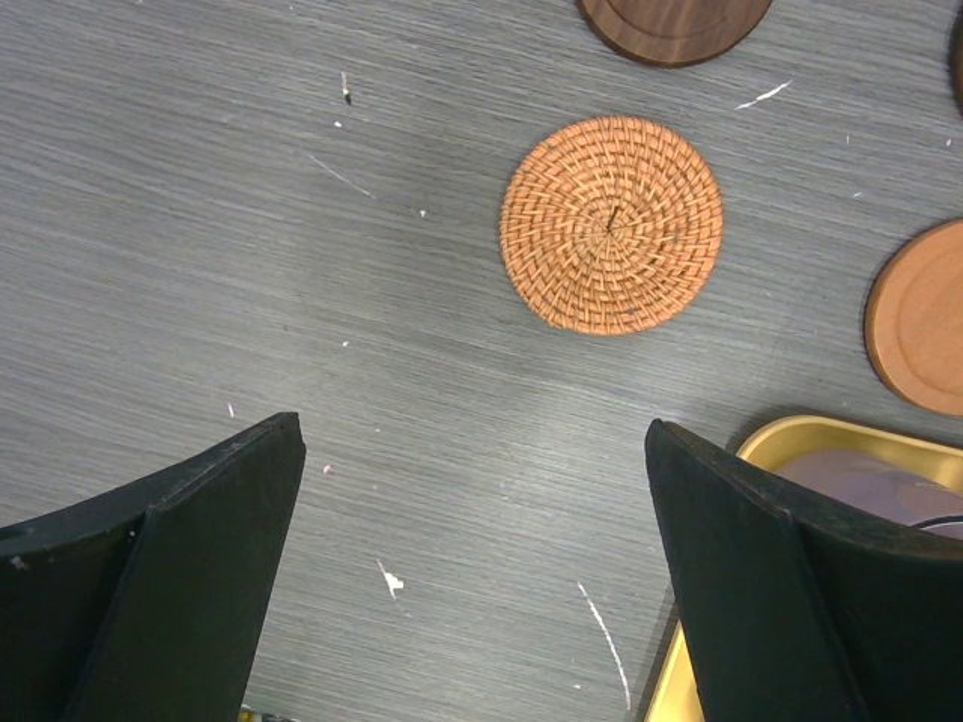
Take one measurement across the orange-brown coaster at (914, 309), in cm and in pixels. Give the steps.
Physical span ≈ 7.3 cm
Edge pixels: (914, 241), (914, 402)
Span in the image = 402 - 241 = 161 px
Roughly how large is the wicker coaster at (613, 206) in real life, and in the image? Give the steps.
Physical span ≈ 9.8 cm
Edge pixels: (501, 225), (723, 225)
Span in the image = 723 - 501 = 222 px
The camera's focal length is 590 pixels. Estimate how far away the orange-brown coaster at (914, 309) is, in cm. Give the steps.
Distance from the camera = focal length · physical span / span in the image = 590 · 7.3 / 161 = 26.8 cm
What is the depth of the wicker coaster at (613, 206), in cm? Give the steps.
Distance from the camera = focal length · physical span / span in the image = 590 · 9.8 / 222 = 26.0 cm
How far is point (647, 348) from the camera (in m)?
0.28
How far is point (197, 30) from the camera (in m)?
0.27
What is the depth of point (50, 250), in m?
0.29
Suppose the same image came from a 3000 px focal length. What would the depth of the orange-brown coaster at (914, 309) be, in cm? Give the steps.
Distance from the camera = focal length · physical span / span in the image = 3000 · 7.3 / 161 = 136.0 cm
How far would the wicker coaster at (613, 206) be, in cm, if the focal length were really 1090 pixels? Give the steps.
Distance from the camera = focal length · physical span / span in the image = 1090 · 9.8 / 222 = 48.1 cm
